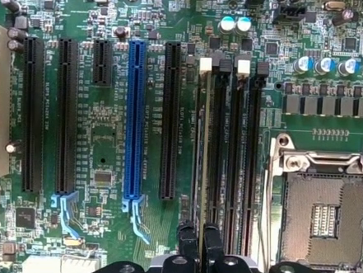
distance from camera to the spot at <174, 40>?
[a] 19.1 centimetres
[b] 29.9 centimetres
[c] 46.7 centimetres
[d] 12.2 centimetres

a

The empty processor socket at <325, 219> is how far from the camera?
[a] 42.2 centimetres
[b] 19.4 centimetres

b

Between the ram at <202, 157> and the spot at <75, 11>, how far is it?
[a] 5.5 centimetres
[b] 11.3 centimetres

b

